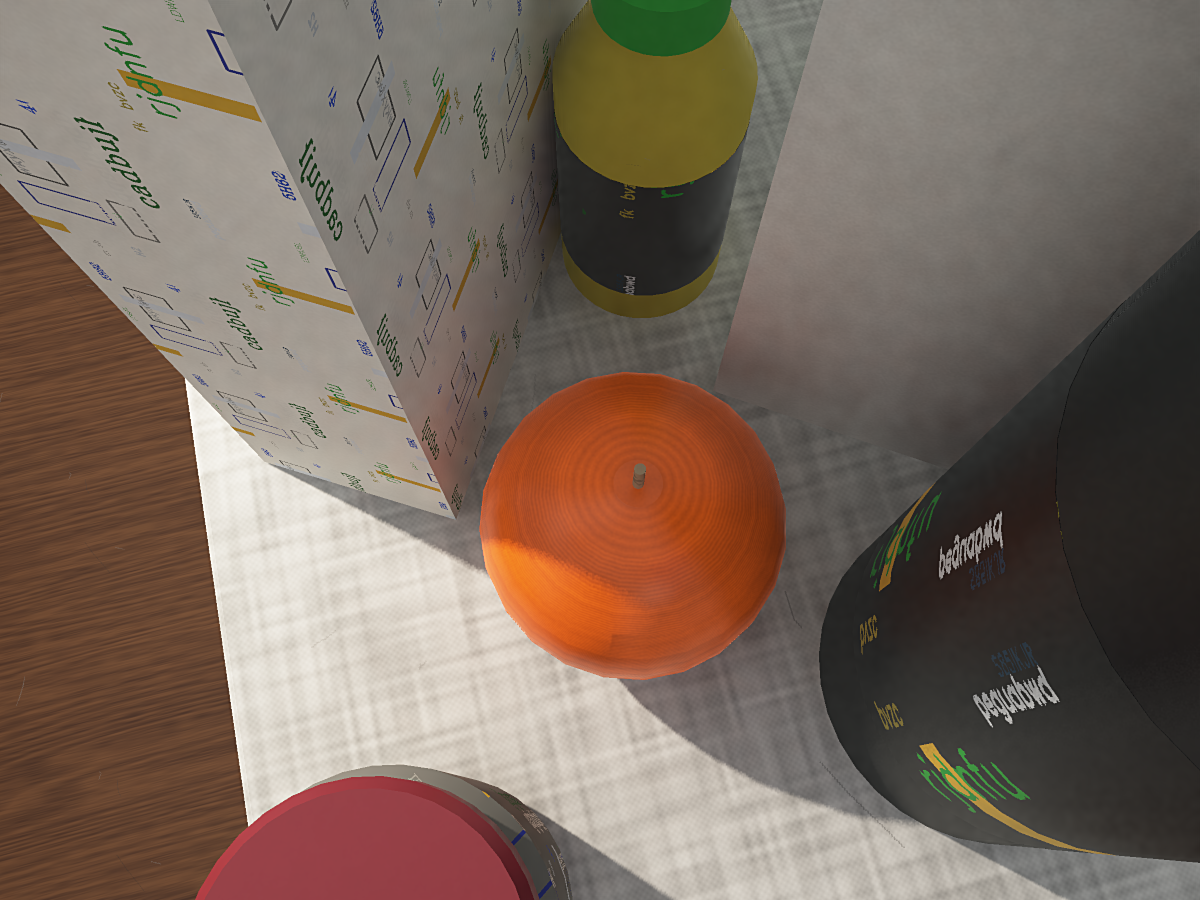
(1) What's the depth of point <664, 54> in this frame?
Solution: 22.0 cm
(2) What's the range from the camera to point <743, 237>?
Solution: 32.7 cm
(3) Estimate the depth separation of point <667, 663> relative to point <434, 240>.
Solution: 3.9 cm
